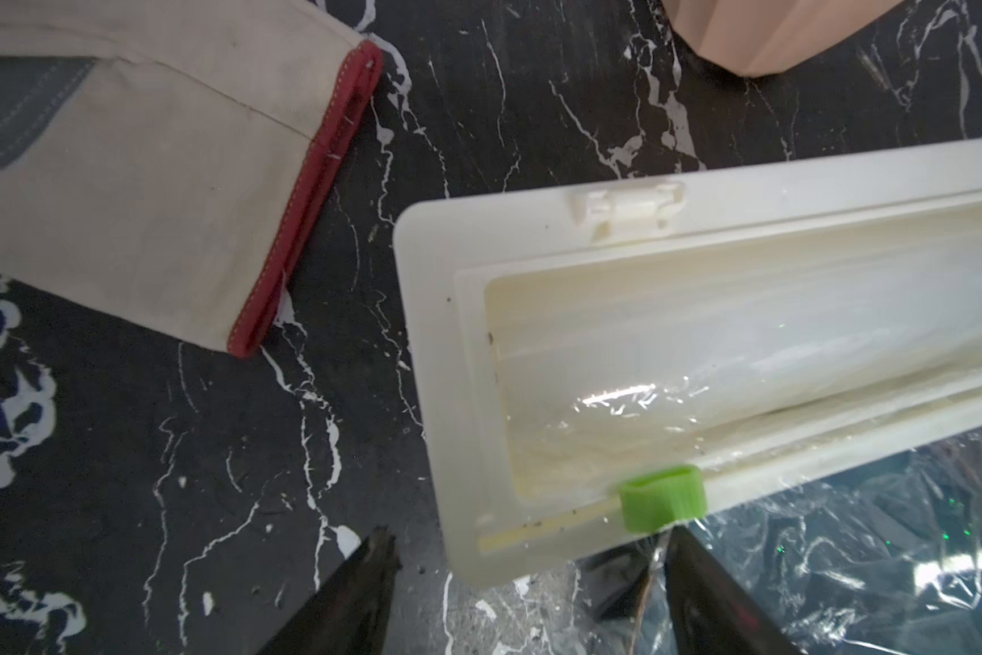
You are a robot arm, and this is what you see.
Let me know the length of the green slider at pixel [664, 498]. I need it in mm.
Roughly 23 millimetres.
